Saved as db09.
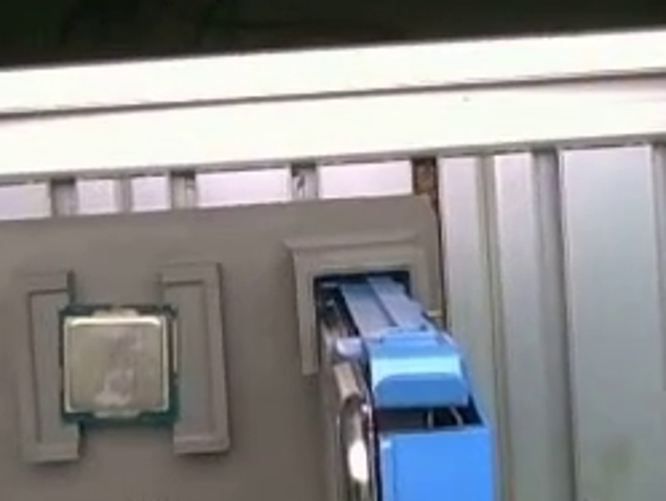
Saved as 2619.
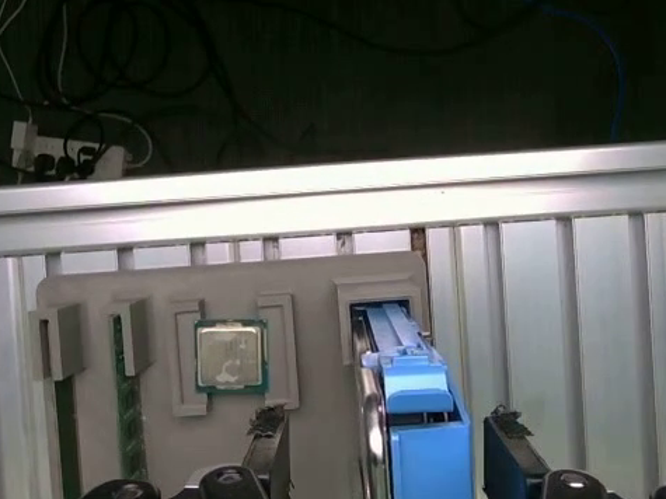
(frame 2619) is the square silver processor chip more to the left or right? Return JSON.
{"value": "left"}
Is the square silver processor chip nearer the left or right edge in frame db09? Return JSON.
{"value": "left"}
